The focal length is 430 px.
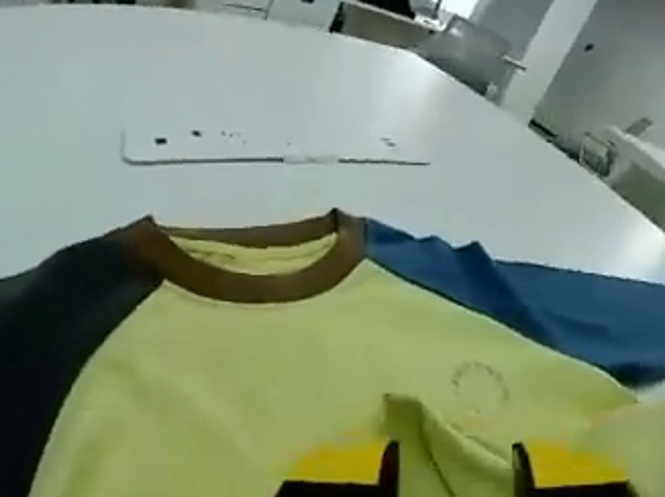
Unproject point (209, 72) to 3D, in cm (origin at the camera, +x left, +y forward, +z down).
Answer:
(15.4, 46.1, -20.1)

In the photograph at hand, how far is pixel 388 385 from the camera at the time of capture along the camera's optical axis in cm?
18.7

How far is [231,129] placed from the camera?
1.176 ft

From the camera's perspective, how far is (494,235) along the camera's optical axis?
13.80 inches

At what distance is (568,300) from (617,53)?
15.844 feet

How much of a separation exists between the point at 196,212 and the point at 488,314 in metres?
0.190

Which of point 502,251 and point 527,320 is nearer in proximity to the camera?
point 527,320

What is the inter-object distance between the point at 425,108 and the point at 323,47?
263 millimetres

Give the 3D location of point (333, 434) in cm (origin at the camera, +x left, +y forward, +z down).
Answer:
(0.3, 15.9, 7.3)

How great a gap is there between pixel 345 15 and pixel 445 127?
2.053 meters

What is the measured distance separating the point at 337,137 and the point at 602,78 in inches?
185.89

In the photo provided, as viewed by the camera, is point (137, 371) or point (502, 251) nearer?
point (137, 371)

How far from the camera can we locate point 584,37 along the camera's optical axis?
3827 millimetres

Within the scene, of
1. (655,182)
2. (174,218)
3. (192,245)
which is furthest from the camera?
(655,182)

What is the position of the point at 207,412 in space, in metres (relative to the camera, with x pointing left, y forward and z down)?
(0.051, 0.153, 0.061)

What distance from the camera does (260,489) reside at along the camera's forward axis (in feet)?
0.436

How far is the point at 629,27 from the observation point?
3411mm

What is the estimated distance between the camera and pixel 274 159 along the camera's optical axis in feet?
1.112

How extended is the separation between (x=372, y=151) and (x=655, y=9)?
16.345ft

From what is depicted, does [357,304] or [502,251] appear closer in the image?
[357,304]

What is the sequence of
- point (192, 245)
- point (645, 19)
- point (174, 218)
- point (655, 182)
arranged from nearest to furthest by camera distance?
1. point (192, 245)
2. point (174, 218)
3. point (655, 182)
4. point (645, 19)

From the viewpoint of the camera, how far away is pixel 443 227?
33.3cm

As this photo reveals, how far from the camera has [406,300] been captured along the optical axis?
0.239 m
